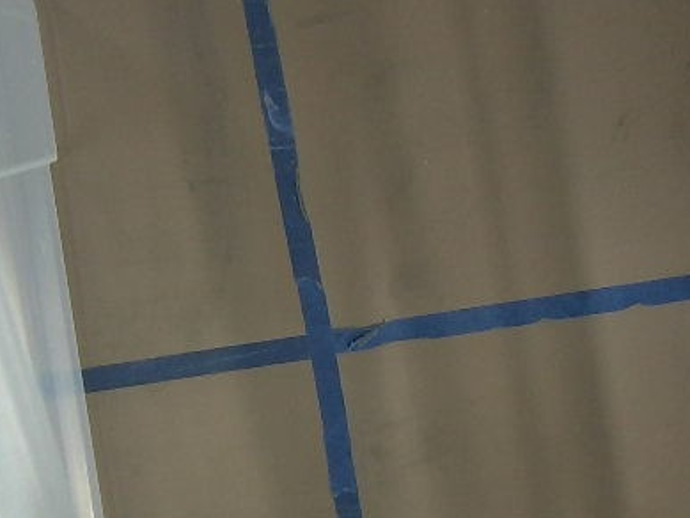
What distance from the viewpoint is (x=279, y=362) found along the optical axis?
1.067 ft

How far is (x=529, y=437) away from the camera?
0.326 m

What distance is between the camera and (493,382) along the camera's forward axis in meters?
0.322

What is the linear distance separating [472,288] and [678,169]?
0.089 metres

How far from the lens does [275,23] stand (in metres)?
0.300

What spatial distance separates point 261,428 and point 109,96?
140mm

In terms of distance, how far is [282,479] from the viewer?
1.098ft

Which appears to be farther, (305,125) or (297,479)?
(297,479)

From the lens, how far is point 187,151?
311 mm

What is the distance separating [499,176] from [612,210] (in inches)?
1.77

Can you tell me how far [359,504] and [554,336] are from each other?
10.4cm

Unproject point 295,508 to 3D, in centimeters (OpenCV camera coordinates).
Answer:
(-2.0, 10.1, 33.7)

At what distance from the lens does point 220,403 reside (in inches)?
12.98

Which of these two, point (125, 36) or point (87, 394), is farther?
point (87, 394)

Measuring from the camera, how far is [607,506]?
13.00 inches

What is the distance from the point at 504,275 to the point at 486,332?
0.077 ft

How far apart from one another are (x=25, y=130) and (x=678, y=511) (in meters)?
0.295

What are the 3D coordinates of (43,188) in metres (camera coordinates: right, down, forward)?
(-0.112, -0.026, 0.314)

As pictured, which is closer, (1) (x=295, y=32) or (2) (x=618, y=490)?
(1) (x=295, y=32)

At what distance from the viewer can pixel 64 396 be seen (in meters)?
0.329

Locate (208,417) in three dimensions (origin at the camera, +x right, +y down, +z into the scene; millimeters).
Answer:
(-54, 63, 331)
